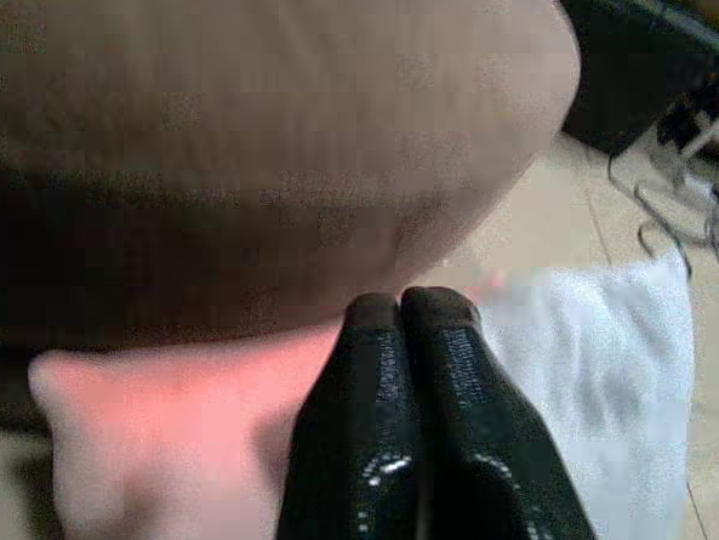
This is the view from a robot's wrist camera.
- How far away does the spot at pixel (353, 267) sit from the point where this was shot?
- 28.4 cm.
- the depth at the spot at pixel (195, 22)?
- It's 20.7 cm away.
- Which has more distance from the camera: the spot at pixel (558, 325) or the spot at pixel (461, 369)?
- I think the spot at pixel (558, 325).
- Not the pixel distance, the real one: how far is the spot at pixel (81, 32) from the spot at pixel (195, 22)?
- I get 4.4 cm.
